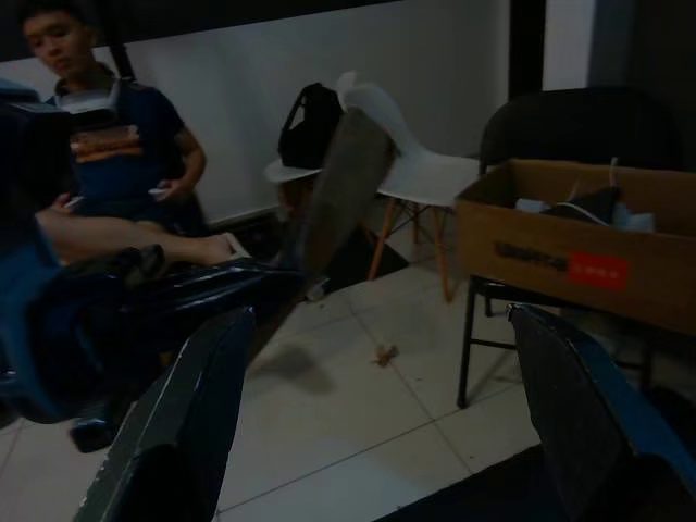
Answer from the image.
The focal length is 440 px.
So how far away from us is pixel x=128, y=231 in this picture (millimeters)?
1076 mm
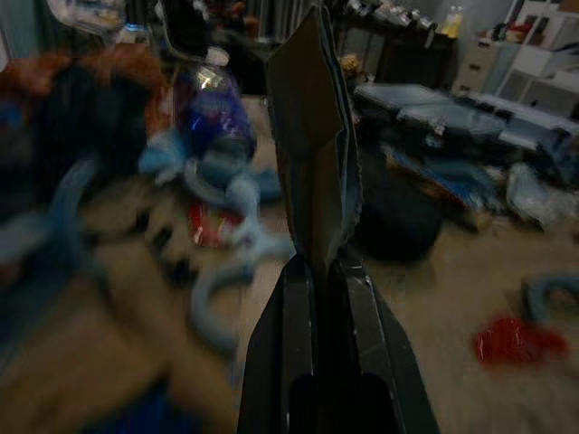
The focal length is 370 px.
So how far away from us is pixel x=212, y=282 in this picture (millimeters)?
233 mm
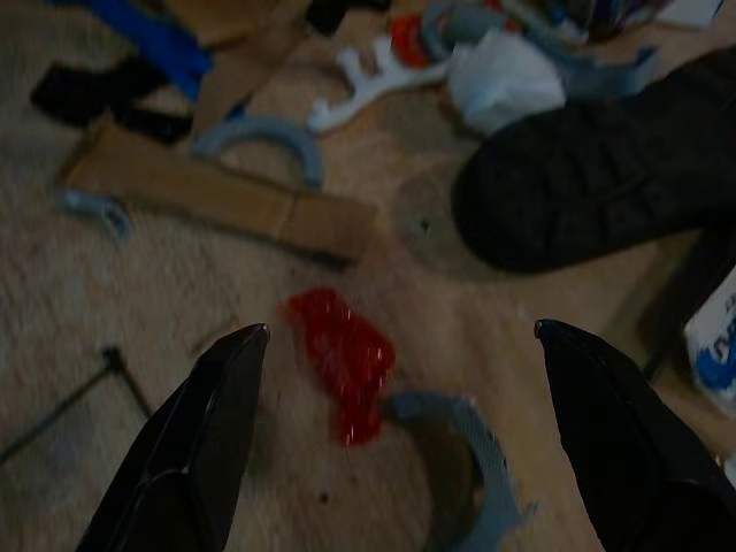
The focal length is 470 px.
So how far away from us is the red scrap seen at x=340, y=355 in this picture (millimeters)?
195 mm
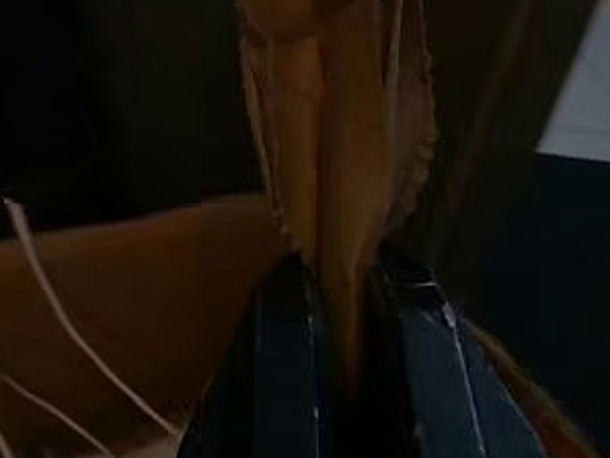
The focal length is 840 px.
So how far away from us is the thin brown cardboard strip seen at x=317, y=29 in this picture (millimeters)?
106 mm
